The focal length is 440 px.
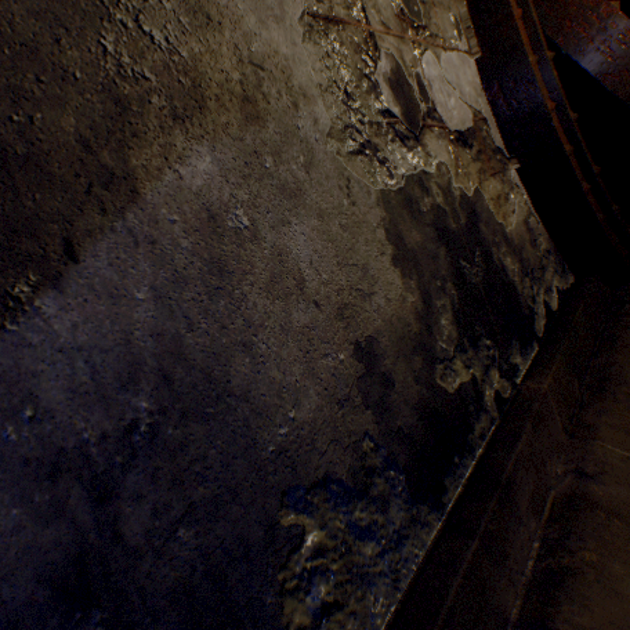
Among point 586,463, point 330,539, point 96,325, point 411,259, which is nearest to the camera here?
point 96,325

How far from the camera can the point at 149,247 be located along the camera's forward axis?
805 millimetres

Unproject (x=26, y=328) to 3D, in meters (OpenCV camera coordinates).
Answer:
(-0.47, 0.02, 0.71)

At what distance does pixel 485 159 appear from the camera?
2177 millimetres

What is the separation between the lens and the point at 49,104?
2.36 ft

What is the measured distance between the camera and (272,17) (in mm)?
1107

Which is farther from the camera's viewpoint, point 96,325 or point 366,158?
point 366,158

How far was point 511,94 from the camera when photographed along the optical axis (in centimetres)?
231

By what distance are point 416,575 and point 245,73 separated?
127 centimetres

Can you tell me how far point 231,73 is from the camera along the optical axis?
0.96 metres

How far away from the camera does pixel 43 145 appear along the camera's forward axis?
2.35 ft

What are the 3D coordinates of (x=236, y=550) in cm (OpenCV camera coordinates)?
(-15, 44, 87)

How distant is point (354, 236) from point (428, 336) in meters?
0.43

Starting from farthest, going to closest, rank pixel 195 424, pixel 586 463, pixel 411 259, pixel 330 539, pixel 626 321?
pixel 626 321
pixel 586 463
pixel 411 259
pixel 330 539
pixel 195 424

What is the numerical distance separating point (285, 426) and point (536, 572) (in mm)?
918

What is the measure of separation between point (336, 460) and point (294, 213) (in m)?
0.57

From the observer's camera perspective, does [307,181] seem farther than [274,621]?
Yes

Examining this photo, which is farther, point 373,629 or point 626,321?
point 626,321

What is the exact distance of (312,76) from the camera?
120 centimetres

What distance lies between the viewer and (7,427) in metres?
0.69

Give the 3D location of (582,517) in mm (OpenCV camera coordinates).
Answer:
(811, 607, 1469)

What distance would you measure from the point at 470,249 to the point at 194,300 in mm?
1317

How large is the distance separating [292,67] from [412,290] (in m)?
0.75
